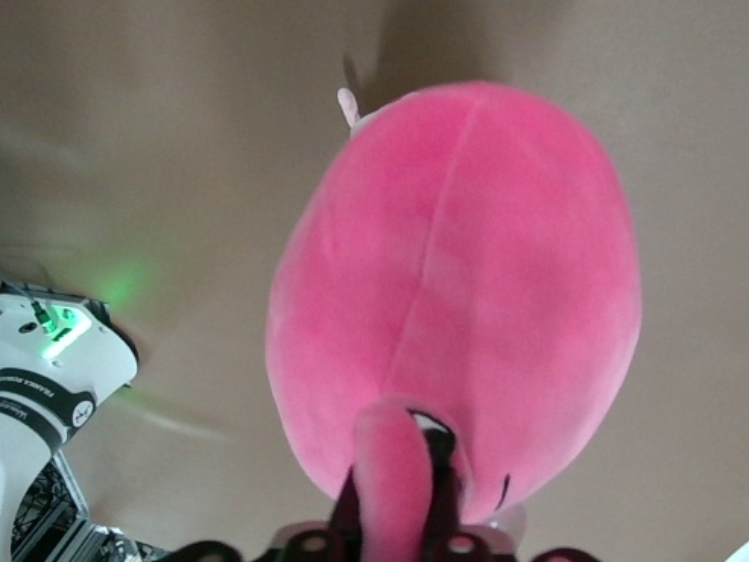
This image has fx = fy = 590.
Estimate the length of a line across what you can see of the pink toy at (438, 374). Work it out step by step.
Actual size ≈ 12.2 cm
Opposite edges: (274, 281), (576, 453)
Apparent size = √((576 - 274)² + (453 - 281)²) = 348 px
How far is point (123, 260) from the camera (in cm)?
76.8
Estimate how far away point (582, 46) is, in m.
0.48
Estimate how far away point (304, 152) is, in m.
0.60
